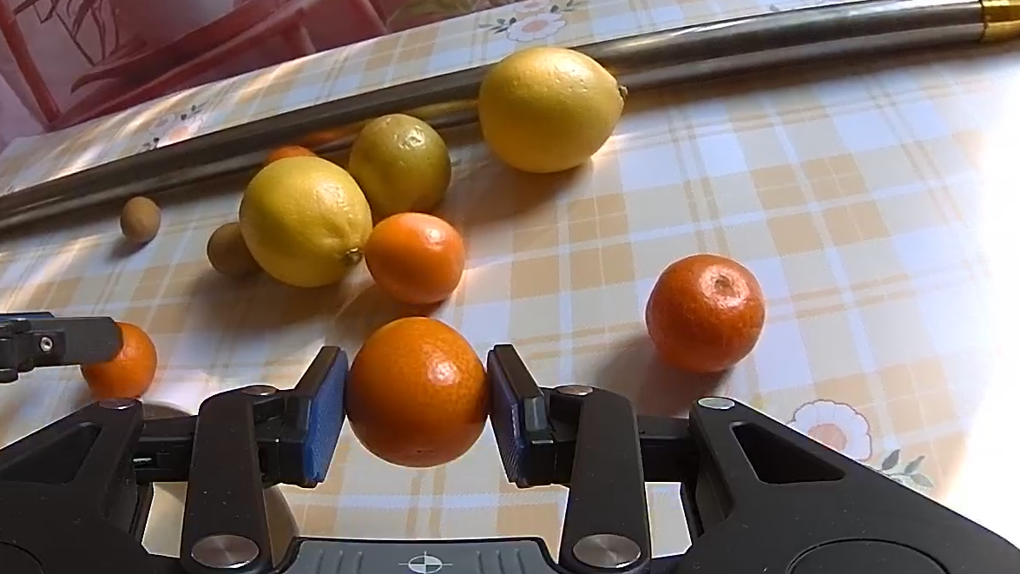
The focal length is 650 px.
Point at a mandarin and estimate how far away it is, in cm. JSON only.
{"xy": [415, 388], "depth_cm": 12.6}
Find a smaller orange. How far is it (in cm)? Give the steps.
Location: (415, 254)
Endpoints: (369, 237), (460, 277)
Size in the image = √((460 − 369)² + (277 − 237)²) = 99 px
True size ≈ 3.9 cm
Depth = focal length × true size / size in the image = 650 × 3.9 / 99 = 25.6 cm
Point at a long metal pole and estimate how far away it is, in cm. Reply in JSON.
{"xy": [786, 39], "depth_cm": 27.2}
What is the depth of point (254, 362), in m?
0.273
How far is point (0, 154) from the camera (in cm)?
62.9
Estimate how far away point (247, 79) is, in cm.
50.1
